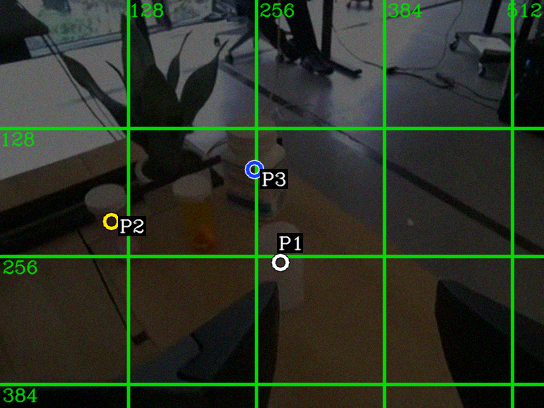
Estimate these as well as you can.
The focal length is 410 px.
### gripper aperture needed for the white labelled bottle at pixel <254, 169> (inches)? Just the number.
2.1

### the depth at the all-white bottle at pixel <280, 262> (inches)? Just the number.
10.5

